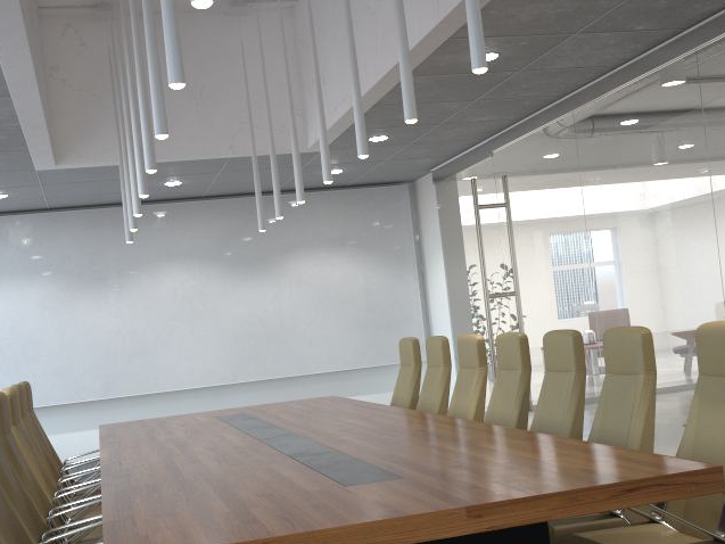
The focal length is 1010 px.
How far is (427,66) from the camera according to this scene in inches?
311

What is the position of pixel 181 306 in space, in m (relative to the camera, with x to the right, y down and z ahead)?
(-2.39, 0.46, 13.28)

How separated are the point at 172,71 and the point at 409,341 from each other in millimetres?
5513

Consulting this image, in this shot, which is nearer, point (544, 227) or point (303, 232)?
point (544, 227)

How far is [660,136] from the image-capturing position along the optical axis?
824cm

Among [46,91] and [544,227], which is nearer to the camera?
[46,91]

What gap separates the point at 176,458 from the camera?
6032 mm

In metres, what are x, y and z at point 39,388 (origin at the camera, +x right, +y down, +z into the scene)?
(-4.12, 1.49, 12.74)

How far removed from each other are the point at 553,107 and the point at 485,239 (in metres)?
2.40

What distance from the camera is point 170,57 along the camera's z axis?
13.6ft

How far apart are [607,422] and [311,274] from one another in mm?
8425

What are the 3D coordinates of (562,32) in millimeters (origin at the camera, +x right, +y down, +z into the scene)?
(1437, -1717, 7375)

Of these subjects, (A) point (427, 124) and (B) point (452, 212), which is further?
(B) point (452, 212)

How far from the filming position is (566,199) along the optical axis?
9.91 meters

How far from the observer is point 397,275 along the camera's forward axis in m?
14.1

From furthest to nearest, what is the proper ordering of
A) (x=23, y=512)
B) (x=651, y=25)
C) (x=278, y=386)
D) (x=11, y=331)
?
(x=278, y=386) > (x=11, y=331) > (x=651, y=25) > (x=23, y=512)

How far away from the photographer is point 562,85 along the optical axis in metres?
9.18

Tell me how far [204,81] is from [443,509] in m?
7.81

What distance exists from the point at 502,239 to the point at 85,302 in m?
5.42

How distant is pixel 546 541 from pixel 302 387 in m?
10.1

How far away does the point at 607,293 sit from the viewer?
928 centimetres

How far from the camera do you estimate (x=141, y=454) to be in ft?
21.1

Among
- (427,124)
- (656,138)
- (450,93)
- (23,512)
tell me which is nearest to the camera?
(23,512)
